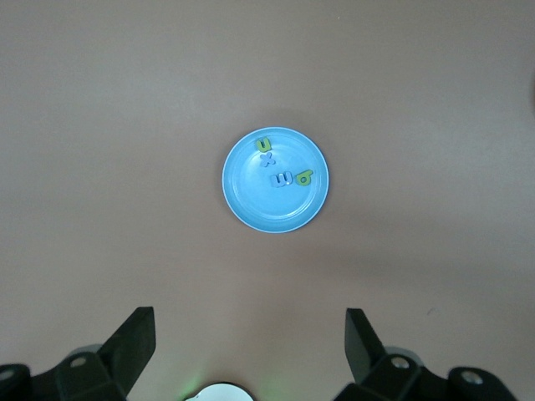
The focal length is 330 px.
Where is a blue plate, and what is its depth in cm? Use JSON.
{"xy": [276, 173], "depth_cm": 62.4}
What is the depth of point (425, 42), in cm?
58.0
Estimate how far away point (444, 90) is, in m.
0.593
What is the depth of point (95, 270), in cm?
67.9
